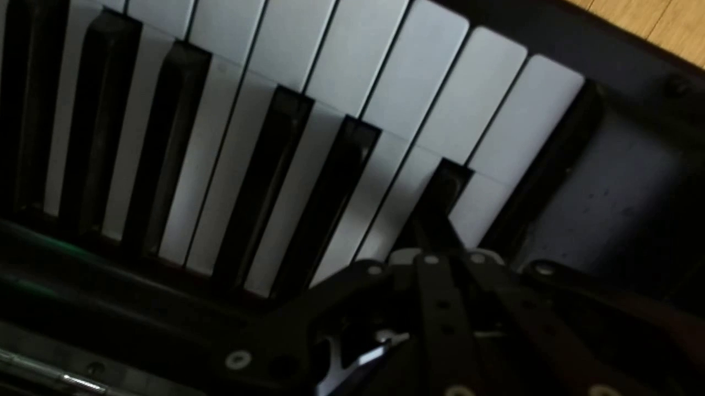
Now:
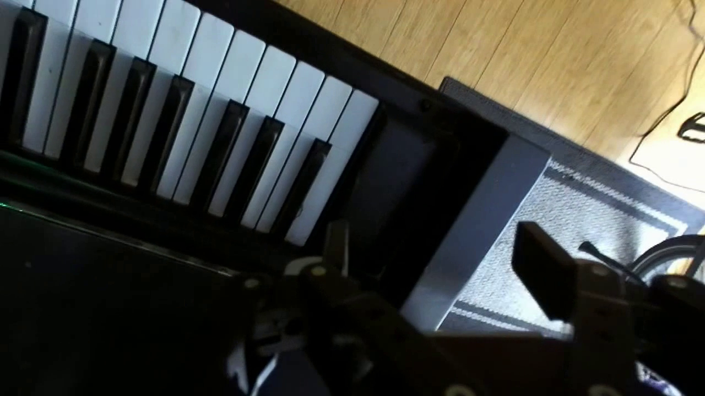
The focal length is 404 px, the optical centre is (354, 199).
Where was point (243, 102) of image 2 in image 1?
[303, 89]
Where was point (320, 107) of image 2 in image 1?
[456, 94]
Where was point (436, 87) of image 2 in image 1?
hidden
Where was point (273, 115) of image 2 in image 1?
[360, 114]
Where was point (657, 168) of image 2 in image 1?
out of view
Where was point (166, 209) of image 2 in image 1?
[171, 285]
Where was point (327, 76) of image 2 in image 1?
[475, 27]
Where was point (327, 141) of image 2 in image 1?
[465, 163]
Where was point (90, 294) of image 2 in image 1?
out of view
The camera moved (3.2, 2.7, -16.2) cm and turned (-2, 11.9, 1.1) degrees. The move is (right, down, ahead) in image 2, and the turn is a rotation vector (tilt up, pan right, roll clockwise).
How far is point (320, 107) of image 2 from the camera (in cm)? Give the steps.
Match in image 1: (456, 94)
Lens distortion: small
Without the rotation = (456, 94) rotated by (2, -11.9, -1.1) degrees = (368, 81)
Disparity in x = 368 − 320 = 48 px
Pixels from centre = 368 − 354 = 14 px
Depth = (focal length × move right − pixels from centre × move ahead) ÷ disparity = (404 × 3.2 − 14 × (-16.2)) ÷ 48 = (1292.8 − (-226.8)) ÷ 48 = 1519.6 ÷ 48 = 31.7 cm
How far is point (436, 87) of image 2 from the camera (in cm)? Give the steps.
Match in image 1: hidden, so can't triangulate
Depth by eye ≈ 112.4 cm
